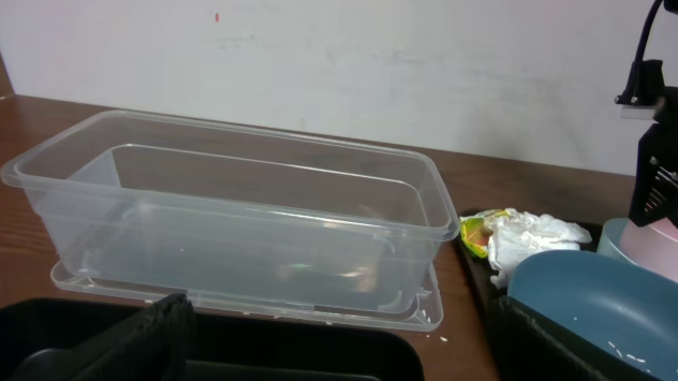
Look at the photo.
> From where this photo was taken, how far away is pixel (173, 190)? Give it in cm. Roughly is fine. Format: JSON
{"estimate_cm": 37}
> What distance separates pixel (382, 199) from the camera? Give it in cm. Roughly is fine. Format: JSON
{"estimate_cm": 37}
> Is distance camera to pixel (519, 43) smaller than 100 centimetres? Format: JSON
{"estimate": true}
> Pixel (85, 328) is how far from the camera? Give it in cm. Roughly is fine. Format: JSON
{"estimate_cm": 23}
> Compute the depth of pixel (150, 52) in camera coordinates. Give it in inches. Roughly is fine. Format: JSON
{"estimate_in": 21}
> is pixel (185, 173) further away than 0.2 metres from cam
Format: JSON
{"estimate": true}
